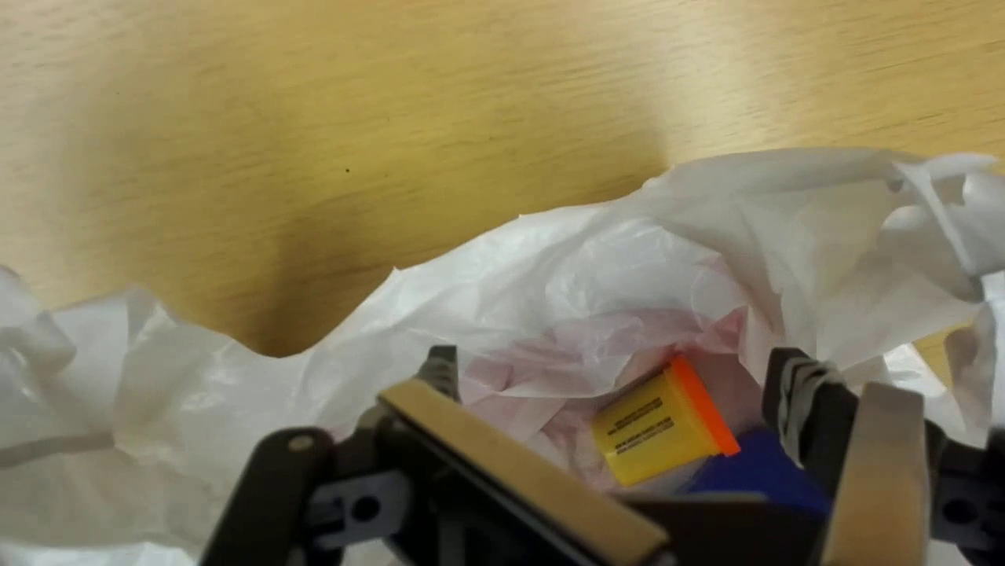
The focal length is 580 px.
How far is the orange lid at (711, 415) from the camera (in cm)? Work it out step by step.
Actual size ~ 4.7 cm
Opposite edges: (674, 356), (734, 453)
Size in pixels = sqrt((734 - 674)**2 + (453 - 356)**2) = 114 px
Distance from the camera = focal length * actual size / size in pixels = 580 * 4.7 / 114 = 23.9 cm
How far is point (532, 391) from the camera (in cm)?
26.0
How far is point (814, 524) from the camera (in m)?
0.088
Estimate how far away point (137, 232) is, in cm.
25.3
